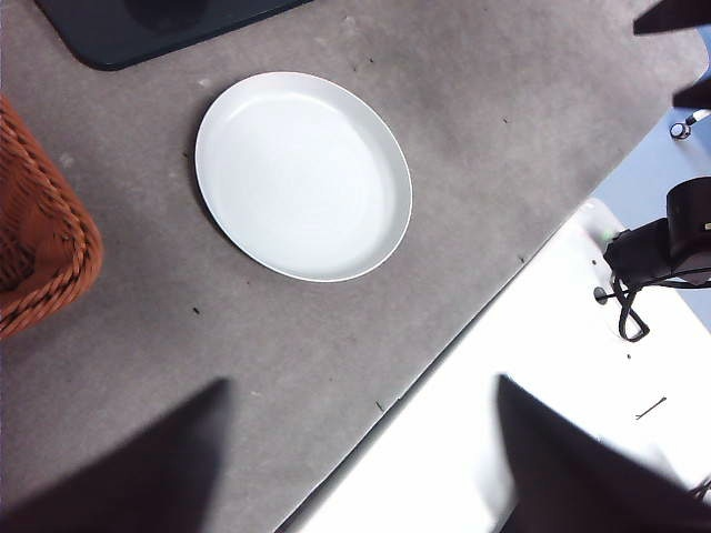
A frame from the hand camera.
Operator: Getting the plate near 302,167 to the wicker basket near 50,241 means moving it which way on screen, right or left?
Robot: left
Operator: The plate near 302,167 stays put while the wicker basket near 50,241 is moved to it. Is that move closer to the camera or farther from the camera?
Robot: farther
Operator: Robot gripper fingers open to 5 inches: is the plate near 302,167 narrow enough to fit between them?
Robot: Nope.
